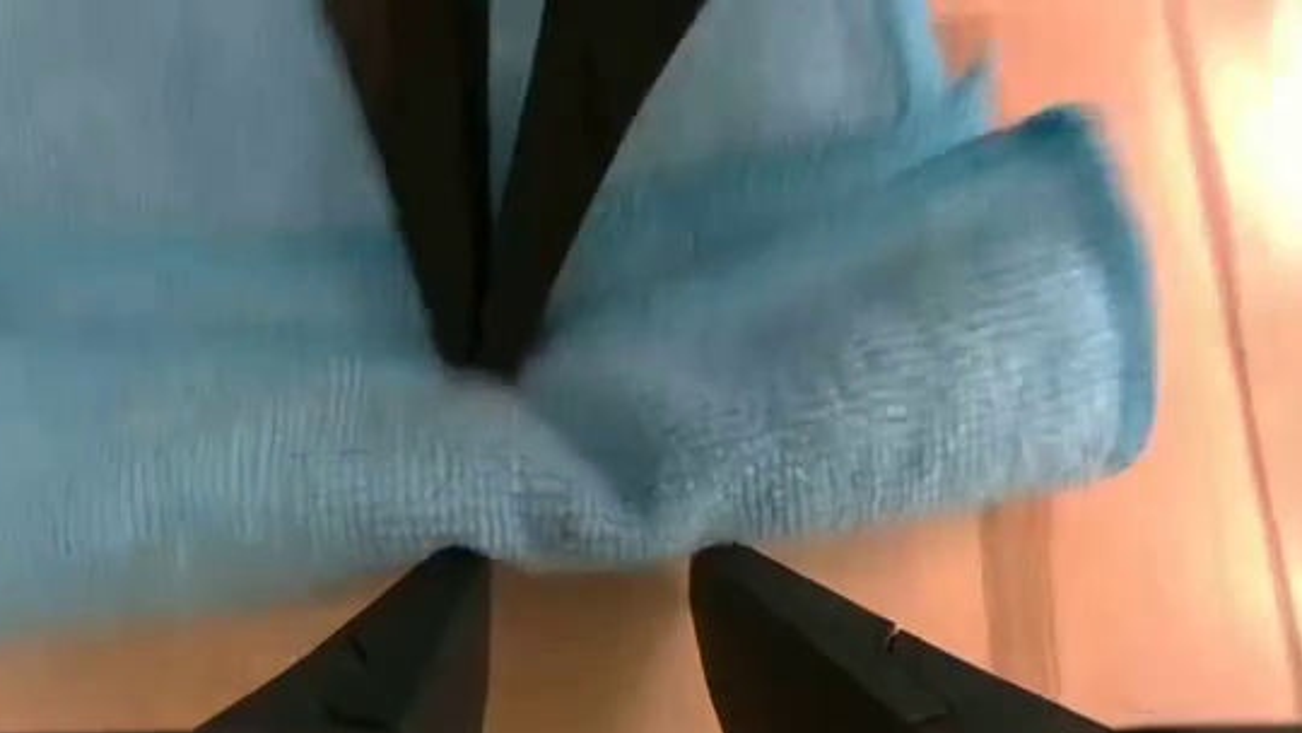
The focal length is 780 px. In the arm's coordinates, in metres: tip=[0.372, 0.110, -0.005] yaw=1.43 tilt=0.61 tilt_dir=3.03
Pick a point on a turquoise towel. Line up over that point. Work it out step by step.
Turquoise towel: at (124, 418)
Where the gripper would land: (613, 573)
Gap right in the image ≈ -0.074 m
Gap up in the image ≈ 0.023 m
Image right, in the arm's axes = (cos(yaw), sin(yaw)) = (cos(1.43), sin(1.43)) = (0.140, 0.990)
Image up, in the arm's axes = (-sin(yaw), cos(yaw)) = (-0.990, 0.140)
Move = gap right × image right + gap up × image up = -0.074 × (0.140, 0.990) + 0.023 × (-0.990, 0.140) = (-0.033, -0.070) m
New position = tip + move = (0.372, 0.110) + (-0.033, -0.070) = (0.339, 0.040) m
Distance to move = √((-0.033)² + (-0.070)²) = 0.077 m
Lined up before moving (within 0.02 m)? 0.077 ≥ 0.02, so no
